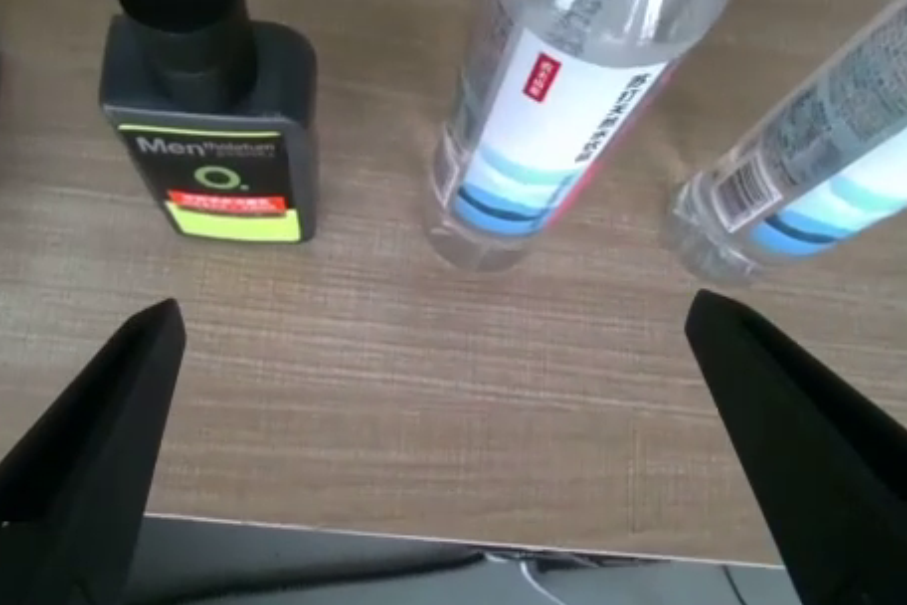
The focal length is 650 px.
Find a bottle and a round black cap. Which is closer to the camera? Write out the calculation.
Bottle: pixel (898, 120), depth ≈ 18.8 cm
Round black cap: pixel (195, 40), depth ≈ 16.7 cm
Depths: 16.7 < 18.8
Closer to the camera: round black cap
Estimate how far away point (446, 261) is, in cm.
30.1
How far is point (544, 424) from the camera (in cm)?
28.6
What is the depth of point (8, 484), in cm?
7.7
